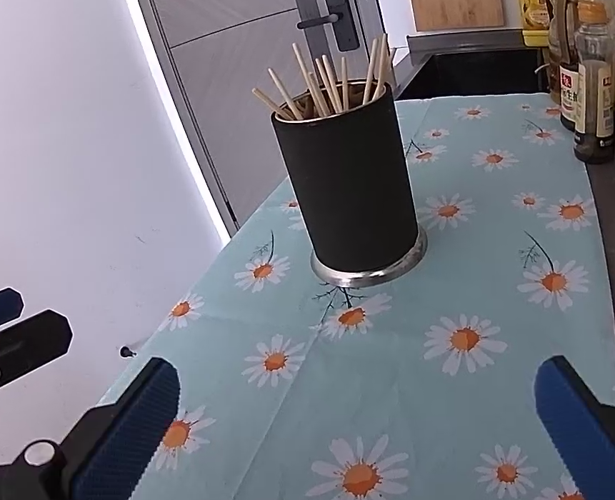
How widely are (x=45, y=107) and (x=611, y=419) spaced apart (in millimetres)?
1601

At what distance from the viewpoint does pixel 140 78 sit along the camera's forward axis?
1.573 metres

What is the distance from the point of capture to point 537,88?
990 millimetres

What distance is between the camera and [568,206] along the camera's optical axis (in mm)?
398

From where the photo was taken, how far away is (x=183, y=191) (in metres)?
1.845

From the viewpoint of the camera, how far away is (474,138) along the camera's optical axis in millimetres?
583

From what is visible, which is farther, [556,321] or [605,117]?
[605,117]

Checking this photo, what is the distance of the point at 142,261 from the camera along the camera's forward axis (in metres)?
1.678

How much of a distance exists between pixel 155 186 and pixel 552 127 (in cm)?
151.7

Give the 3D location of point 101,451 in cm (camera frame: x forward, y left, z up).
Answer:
(7.3, 4.2, -3.9)

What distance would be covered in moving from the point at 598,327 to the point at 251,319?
304mm

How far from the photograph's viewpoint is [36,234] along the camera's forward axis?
126.8 centimetres

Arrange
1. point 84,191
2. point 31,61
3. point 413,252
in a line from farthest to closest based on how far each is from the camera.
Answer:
point 84,191 > point 31,61 > point 413,252

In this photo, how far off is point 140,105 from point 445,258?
1557 mm

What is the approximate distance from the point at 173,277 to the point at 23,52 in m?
1.103

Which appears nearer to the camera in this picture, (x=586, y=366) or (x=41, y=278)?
(x=586, y=366)

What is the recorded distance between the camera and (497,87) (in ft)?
3.426

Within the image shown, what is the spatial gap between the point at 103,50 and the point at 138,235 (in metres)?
0.737

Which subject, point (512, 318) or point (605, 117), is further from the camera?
point (605, 117)

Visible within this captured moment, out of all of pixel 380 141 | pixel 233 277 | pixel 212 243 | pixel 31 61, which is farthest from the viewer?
pixel 212 243

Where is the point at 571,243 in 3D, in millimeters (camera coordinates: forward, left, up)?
(356, -244, 6)

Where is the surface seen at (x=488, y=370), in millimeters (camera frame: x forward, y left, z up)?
(286, -127, -87)

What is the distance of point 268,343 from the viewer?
0.378 metres
